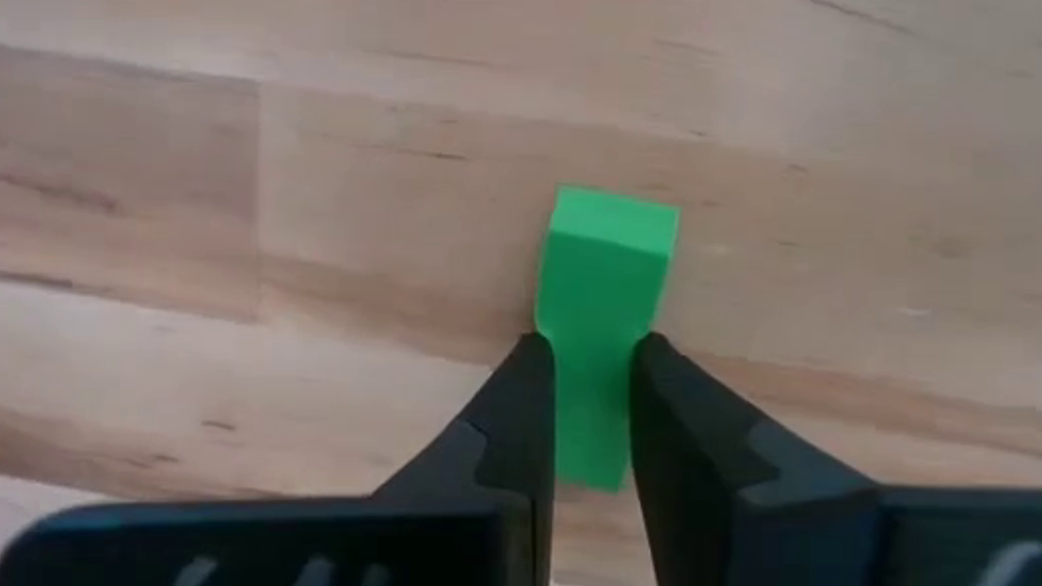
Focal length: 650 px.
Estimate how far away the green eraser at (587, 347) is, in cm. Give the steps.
True size ≈ 4.7 cm
Opposite edges: (560, 476), (619, 197)
Size in pixels = √((619 - 560)² + (476 - 197)²) = 285 px
Depth = focal length × true size / size in pixels = 650 × 4.7 / 285 = 10.7 cm
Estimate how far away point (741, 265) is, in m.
0.105
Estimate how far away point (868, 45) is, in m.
0.094
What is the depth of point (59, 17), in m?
0.107
